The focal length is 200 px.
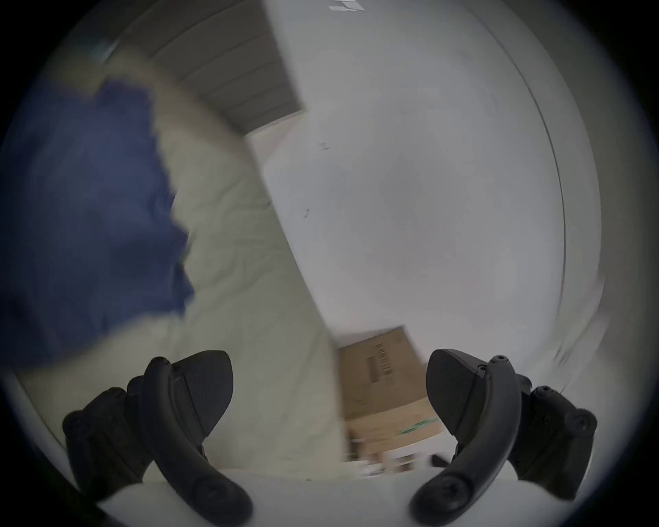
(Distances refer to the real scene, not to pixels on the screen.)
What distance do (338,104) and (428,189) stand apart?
2.407 feet

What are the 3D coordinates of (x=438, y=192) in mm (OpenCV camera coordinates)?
(657, -432, 1016)

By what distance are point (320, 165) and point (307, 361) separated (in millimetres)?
987

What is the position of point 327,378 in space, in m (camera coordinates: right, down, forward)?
(-0.011, 0.563, 0.858)

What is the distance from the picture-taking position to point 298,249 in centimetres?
113.1

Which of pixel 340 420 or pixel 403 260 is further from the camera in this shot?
pixel 403 260

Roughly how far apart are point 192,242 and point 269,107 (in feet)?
2.69

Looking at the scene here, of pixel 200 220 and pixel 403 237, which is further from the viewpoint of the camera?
pixel 403 237

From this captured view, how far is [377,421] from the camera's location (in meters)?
0.73

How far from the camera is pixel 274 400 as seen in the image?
1.347 feet

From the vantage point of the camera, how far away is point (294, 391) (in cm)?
52.7

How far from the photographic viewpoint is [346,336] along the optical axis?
1.29 m

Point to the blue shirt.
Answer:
(81,221)

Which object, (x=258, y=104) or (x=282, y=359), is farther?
(x=258, y=104)

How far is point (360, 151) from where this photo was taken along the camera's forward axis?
97.5cm

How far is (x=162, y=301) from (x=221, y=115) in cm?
76.5

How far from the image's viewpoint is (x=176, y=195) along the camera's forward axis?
31.6 cm

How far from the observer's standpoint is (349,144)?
38.02 inches
